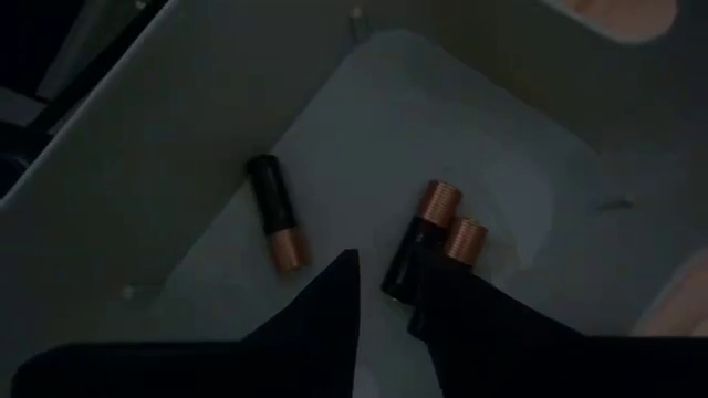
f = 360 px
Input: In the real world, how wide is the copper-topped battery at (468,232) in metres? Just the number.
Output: 0.013
